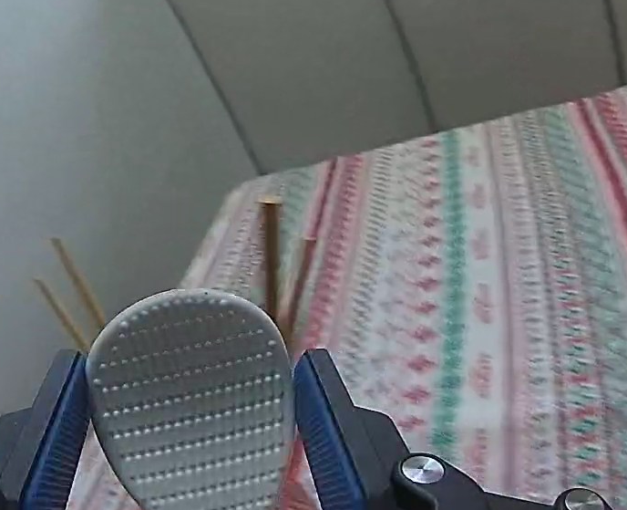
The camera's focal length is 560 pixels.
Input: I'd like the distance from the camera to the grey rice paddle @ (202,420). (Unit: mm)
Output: 123 mm from the camera.
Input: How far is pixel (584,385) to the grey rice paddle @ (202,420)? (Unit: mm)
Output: Roughly 305 mm in a straight line.
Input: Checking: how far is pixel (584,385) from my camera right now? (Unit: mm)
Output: It's about 339 mm away.
